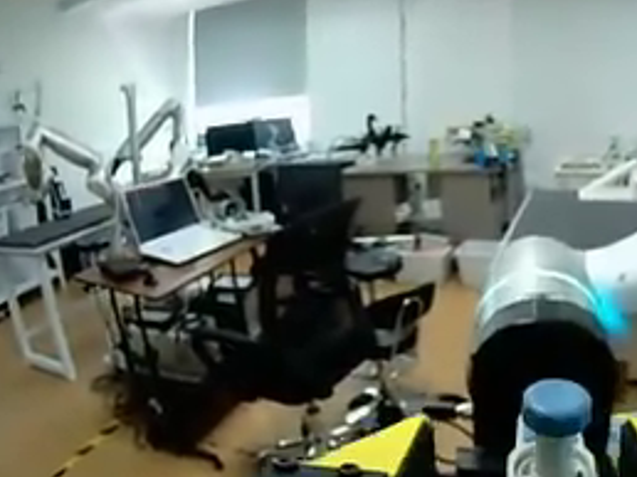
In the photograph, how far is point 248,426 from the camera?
2.13m

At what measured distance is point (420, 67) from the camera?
4.77 metres

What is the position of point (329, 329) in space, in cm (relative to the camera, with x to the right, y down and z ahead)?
(2.8, 28.5, 165.6)

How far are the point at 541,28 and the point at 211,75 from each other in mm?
3779

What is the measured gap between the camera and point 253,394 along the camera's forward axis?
156.6cm

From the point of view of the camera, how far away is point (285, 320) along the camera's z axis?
5.285ft

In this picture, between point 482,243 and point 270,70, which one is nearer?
point 482,243

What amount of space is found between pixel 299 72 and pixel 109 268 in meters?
4.07

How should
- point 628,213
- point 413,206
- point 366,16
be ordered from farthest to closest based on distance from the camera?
point 366,16 > point 413,206 > point 628,213

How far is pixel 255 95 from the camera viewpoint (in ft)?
19.00

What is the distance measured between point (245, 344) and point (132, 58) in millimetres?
5065

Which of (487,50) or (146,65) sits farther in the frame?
(146,65)

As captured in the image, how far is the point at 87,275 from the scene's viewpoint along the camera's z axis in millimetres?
1839

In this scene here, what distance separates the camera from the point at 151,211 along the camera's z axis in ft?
6.84

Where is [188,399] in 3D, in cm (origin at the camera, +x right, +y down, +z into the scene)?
(-63.0, 69.7, 226.8)

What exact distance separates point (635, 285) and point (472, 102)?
4.64 m

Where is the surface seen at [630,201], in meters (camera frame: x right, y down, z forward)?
(1.320, -0.160, 1.946)

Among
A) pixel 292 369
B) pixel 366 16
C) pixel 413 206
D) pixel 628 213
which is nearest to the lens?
pixel 292 369

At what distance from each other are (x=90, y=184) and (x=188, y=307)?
789 mm

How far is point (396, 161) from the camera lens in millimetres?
4095

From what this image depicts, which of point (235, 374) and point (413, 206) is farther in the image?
point (413, 206)

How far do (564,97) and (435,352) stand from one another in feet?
9.78

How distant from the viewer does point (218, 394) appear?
7.870ft
